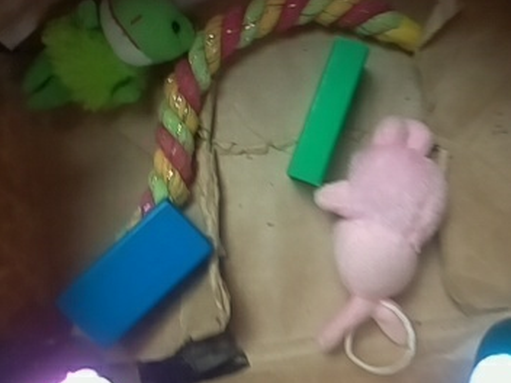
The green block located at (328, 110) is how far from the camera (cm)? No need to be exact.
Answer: 20 centimeters
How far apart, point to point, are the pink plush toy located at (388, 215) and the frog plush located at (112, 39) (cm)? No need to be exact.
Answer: 13 centimeters
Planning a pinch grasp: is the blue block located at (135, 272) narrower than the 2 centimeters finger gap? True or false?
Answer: false
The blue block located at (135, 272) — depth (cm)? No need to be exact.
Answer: 20 centimeters
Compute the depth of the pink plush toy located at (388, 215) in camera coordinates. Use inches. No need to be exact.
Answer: 7 inches
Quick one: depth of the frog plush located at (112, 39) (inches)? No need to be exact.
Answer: 8 inches
